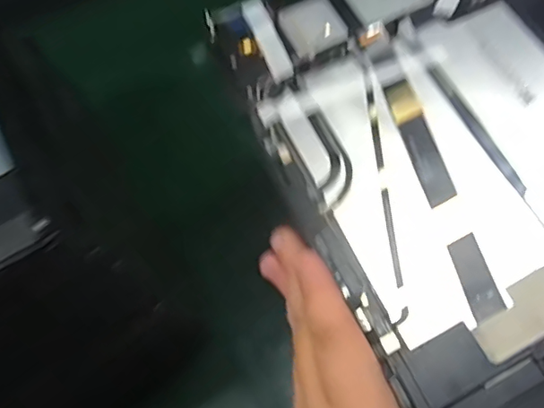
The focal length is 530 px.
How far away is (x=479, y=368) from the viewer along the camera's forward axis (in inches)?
6.98

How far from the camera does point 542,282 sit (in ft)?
0.616

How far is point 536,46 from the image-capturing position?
0.232 metres

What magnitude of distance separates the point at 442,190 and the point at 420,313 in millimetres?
53

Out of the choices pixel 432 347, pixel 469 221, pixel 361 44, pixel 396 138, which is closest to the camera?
pixel 432 347

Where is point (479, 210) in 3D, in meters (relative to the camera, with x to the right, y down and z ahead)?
(0.087, 0.003, 0.206)

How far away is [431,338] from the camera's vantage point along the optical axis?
0.612ft

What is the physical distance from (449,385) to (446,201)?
0.073m

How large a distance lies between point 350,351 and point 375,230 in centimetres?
5.1

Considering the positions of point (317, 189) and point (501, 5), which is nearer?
point (317, 189)

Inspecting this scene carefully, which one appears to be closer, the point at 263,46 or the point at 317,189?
the point at 317,189

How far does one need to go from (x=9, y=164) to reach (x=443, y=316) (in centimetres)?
19.4

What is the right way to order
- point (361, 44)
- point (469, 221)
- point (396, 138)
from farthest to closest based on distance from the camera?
1. point (361, 44)
2. point (396, 138)
3. point (469, 221)

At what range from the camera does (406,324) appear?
0.192 m

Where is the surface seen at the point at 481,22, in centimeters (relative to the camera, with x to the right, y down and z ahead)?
(10.5, -9.0, 24.5)

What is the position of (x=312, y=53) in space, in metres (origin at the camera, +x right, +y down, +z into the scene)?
(0.022, -0.073, 0.254)

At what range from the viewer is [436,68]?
0.791 feet

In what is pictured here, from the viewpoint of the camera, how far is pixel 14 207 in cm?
23.9

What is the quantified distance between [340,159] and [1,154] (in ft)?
0.483

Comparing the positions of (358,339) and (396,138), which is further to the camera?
(396,138)

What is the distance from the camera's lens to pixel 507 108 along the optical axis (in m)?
0.225

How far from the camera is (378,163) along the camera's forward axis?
8.83 inches

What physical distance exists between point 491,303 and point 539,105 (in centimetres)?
9.9
